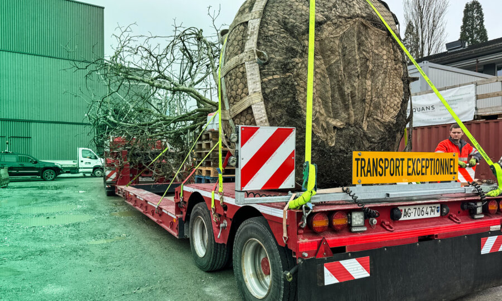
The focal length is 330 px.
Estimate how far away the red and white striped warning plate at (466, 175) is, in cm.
392.9
